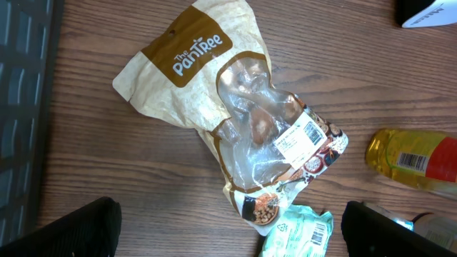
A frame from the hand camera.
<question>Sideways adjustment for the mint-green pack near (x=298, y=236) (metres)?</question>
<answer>0.079 metres right</answer>
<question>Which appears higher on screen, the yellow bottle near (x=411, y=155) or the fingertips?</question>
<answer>the yellow bottle near (x=411, y=155)</answer>
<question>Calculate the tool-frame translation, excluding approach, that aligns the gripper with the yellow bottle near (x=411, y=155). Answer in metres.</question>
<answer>0.186 metres right; 0.056 metres down</answer>
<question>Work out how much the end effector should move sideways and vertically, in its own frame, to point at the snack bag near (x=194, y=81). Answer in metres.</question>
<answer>0.030 metres left; 0.020 metres up</answer>
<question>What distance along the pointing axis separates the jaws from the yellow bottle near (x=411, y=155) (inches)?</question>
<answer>5.0 inches</answer>
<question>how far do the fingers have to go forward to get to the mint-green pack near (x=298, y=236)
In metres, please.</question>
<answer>0.109 metres</answer>
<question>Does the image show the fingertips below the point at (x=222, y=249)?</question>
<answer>no</answer>
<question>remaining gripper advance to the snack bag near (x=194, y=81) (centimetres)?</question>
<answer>12.7 centimetres</answer>
